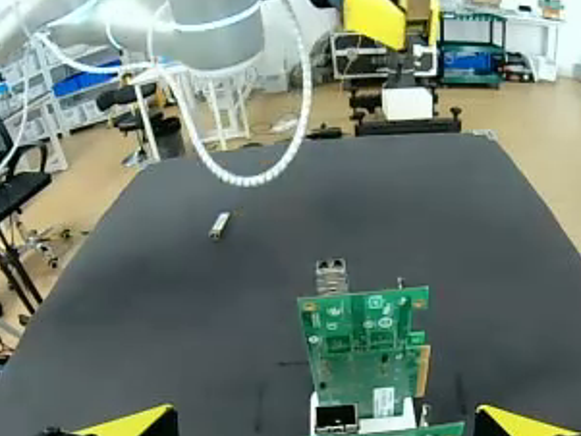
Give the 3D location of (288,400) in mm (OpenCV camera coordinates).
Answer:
(-4, 147, 308)

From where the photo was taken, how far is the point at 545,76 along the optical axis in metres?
3.509

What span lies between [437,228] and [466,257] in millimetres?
61

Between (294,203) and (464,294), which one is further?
(294,203)

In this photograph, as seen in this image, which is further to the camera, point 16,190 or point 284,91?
point 284,91

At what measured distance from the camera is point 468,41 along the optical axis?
11.541 ft

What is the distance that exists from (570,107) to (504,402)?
3566 millimetres

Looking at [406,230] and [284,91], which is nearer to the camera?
[406,230]

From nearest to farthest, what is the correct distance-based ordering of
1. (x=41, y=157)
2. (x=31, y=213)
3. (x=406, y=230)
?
(x=406, y=230) → (x=41, y=157) → (x=31, y=213)

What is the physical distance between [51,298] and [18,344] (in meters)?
0.085

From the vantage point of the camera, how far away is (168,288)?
460 millimetres

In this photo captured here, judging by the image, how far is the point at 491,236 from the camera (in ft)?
1.433

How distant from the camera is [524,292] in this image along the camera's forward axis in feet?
1.156

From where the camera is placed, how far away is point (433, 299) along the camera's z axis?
373mm

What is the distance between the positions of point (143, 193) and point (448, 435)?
26.21 inches

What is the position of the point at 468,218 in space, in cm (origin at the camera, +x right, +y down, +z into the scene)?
(21.8, -0.3, 47.3)

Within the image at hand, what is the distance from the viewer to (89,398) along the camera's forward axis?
338 millimetres

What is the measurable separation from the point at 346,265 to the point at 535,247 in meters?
0.220

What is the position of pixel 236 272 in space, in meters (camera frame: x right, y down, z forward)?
(-0.062, 0.062, 0.461)

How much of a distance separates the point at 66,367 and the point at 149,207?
32.0 centimetres

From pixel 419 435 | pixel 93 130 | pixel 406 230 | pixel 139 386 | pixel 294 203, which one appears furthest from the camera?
pixel 93 130

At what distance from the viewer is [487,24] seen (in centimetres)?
339.6

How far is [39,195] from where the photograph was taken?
3.046m
